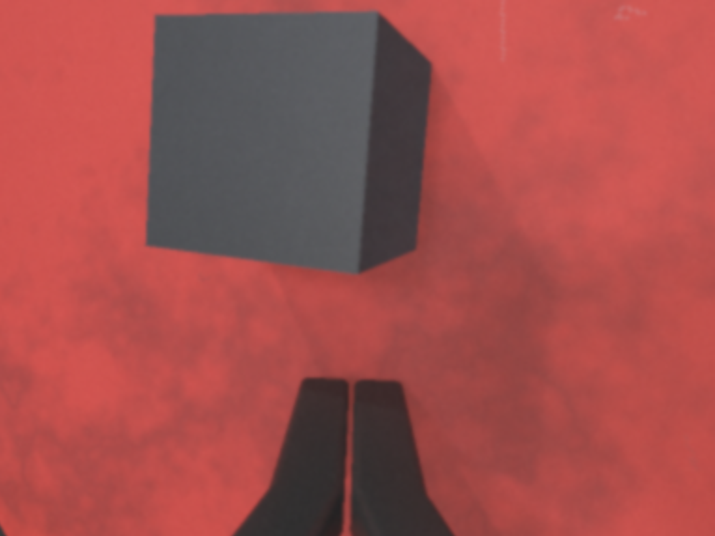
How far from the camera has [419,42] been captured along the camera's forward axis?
0.374ft

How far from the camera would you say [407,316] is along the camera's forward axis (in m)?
0.12

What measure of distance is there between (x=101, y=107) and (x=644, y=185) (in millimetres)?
119

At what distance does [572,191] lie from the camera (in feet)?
0.36

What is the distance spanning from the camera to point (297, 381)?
0.13 metres

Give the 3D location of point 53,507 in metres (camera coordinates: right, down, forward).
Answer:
(-0.080, 0.062, 0.160)

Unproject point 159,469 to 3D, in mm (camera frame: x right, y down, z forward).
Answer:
(-48, 49, 147)

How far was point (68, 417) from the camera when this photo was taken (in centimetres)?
15.4

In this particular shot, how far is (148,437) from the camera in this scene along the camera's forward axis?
14.7 centimetres

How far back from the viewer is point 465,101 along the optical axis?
0.11m

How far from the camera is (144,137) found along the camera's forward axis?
0.14 metres

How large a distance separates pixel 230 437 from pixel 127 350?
0.109 feet
